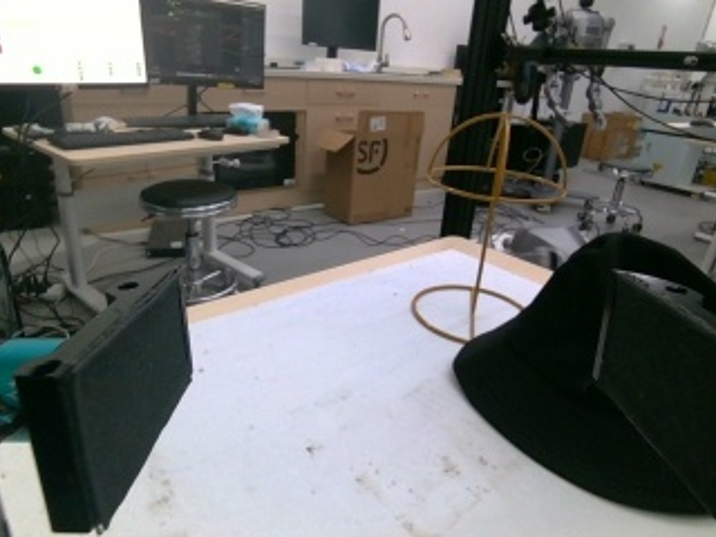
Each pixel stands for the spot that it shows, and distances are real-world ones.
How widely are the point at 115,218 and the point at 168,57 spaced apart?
961 millimetres

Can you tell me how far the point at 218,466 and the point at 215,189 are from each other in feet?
4.71

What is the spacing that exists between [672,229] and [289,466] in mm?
4043

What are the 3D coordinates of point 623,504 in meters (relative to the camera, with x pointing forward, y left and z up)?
(0.381, -0.206, -0.184)

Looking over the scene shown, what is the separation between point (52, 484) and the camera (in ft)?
0.20

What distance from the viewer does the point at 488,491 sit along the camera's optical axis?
0.38 metres

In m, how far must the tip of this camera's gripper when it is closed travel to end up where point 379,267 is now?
0.65

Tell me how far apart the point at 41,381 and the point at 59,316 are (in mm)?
2006

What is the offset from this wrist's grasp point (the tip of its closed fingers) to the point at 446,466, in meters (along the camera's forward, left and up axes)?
(0.289, -0.066, -0.156)

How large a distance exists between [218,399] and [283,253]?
2.09 meters

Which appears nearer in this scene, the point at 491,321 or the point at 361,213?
the point at 491,321

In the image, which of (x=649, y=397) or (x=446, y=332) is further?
(x=446, y=332)

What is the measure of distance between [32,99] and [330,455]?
1.80 m

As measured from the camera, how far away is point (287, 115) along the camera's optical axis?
3006 mm

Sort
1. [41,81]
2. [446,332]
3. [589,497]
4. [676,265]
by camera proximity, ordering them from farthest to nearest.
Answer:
1. [41,81]
2. [446,332]
3. [676,265]
4. [589,497]

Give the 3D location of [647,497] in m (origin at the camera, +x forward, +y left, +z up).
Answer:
(0.377, -0.223, -0.177)

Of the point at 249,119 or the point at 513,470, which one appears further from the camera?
the point at 249,119

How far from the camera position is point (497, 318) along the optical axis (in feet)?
2.12

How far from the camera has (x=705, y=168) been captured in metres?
4.70

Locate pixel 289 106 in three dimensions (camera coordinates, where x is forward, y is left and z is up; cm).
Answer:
(298.1, 42.3, 100.0)

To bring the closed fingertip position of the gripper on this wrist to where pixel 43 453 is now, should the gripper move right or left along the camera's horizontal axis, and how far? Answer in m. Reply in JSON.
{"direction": "left", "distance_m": 0.047}

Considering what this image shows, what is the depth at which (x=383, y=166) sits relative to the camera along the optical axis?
3.06m

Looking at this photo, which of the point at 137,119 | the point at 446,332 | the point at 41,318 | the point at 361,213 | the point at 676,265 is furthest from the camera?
the point at 361,213

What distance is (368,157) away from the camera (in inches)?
116.84

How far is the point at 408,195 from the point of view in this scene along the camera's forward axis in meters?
3.26

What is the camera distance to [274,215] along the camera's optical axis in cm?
306.5

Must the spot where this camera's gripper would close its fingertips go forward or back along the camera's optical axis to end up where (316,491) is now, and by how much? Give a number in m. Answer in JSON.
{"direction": "forward", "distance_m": 0.255}
